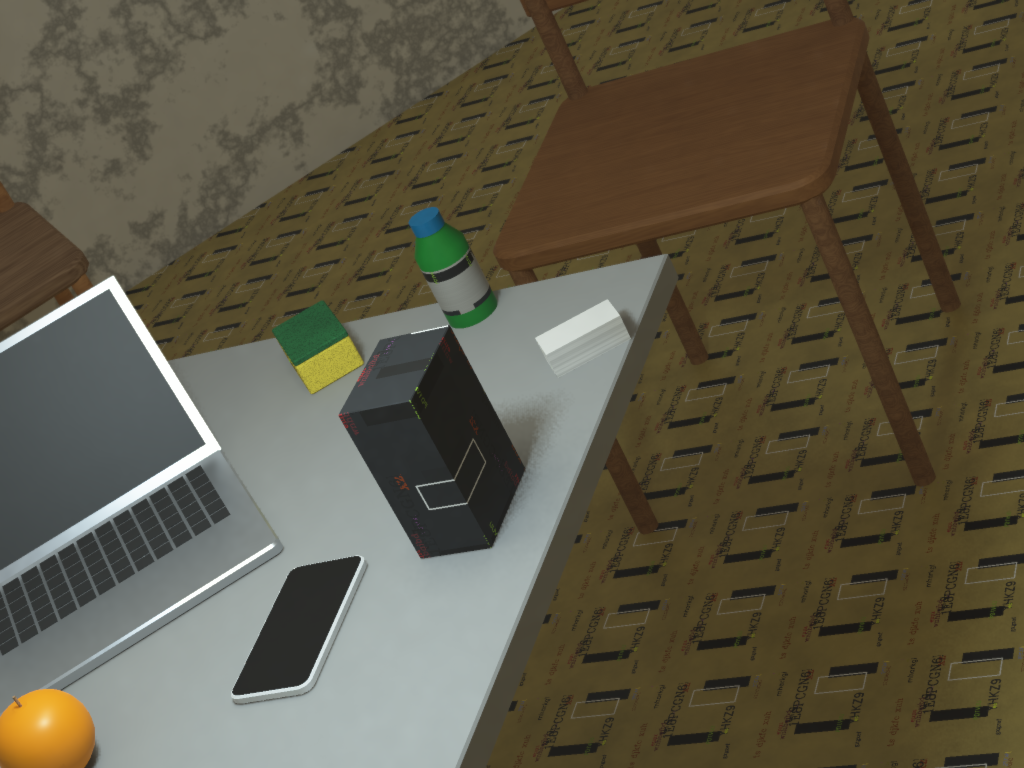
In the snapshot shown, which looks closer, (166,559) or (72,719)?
(72,719)

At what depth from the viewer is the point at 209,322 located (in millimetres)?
3866

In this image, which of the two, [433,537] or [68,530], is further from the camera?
[68,530]

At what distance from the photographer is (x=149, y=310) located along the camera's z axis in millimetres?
4032

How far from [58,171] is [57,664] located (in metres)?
2.48

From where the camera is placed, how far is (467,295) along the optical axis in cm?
188.1

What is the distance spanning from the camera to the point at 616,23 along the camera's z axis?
4.22m

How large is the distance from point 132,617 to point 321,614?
0.20 m

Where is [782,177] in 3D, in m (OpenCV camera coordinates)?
(0.311, -0.237, 2.364)

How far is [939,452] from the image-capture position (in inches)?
102.47

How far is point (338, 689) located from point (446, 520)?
15.6 cm

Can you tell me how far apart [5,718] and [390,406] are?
37.5cm

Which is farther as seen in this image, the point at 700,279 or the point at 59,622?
the point at 700,279

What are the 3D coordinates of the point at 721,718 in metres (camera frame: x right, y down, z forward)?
(0.241, 0.386, 2.369)

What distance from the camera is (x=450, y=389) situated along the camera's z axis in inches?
61.82

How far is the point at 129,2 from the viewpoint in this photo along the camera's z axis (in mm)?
3992

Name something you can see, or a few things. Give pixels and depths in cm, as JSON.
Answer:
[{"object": "sponge", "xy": [318, 347], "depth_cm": 190.1}, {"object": "bottle", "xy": [451, 270], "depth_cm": 186.7}]

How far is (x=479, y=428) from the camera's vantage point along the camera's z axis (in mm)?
1600
